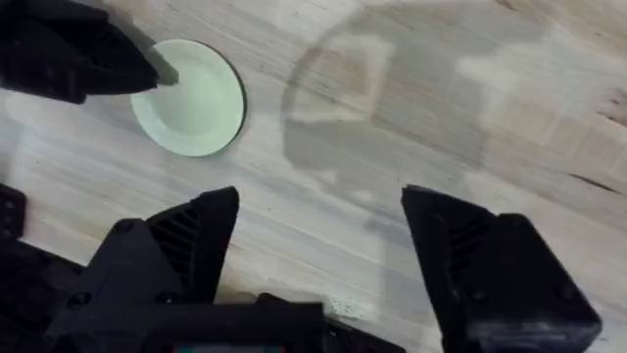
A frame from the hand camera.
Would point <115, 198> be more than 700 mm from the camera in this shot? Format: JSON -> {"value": false}
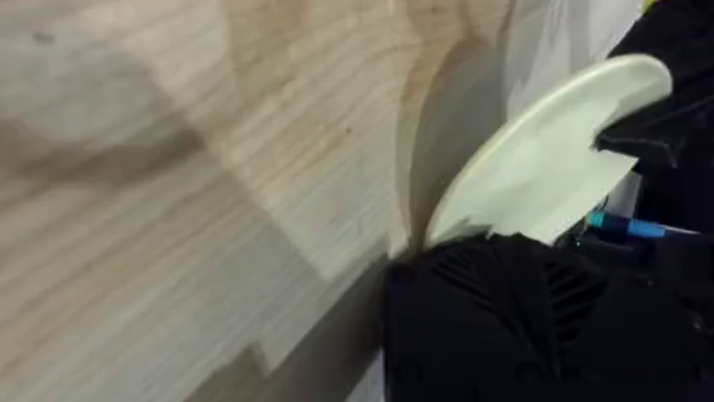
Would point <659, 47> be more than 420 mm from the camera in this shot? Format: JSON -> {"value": false}
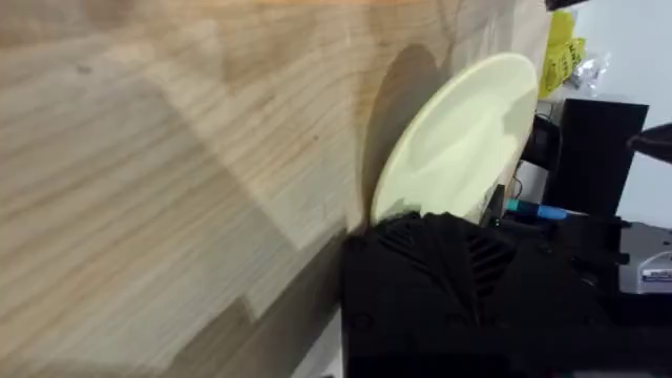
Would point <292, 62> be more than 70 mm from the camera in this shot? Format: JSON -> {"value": true}
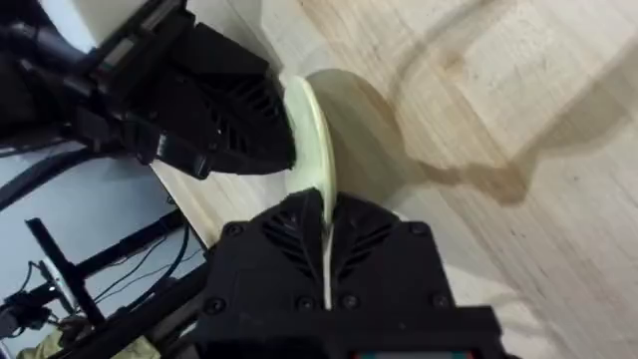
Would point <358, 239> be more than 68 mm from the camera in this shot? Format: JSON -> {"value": true}
